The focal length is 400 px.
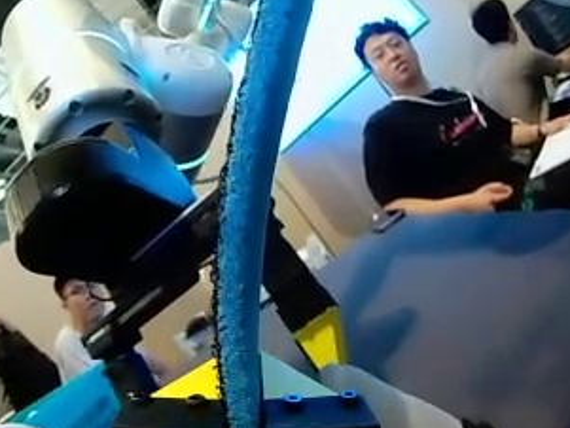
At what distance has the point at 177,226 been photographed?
19.7cm

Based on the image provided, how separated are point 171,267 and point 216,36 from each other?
0.51 metres

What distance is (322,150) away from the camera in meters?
2.09

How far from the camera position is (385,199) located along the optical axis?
4.090 feet

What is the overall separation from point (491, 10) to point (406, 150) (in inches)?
44.67

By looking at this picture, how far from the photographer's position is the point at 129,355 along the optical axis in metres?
0.21

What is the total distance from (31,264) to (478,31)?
2.10m

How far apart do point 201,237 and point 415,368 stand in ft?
0.71

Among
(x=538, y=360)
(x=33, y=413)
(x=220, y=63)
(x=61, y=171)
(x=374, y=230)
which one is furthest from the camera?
(x=374, y=230)

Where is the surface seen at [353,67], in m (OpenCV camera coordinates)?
(0.315, -0.652, 1.696)

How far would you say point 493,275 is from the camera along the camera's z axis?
34.5 cm

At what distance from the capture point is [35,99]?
0.697 ft

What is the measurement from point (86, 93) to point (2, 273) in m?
2.66

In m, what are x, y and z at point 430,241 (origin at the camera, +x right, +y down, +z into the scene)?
(0.220, 0.042, 0.575)

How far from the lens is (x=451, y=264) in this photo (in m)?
0.45

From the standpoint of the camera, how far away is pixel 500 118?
1283mm

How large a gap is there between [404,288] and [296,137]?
1.64 metres

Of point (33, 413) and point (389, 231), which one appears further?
point (389, 231)

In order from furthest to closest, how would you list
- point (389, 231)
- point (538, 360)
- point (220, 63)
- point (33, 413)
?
1. point (389, 231)
2. point (33, 413)
3. point (220, 63)
4. point (538, 360)

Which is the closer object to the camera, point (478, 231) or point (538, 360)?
point (538, 360)

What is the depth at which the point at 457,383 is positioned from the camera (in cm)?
24.5

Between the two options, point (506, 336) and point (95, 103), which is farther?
point (506, 336)

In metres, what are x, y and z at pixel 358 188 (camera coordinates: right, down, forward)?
(0.391, -0.133, 2.089)
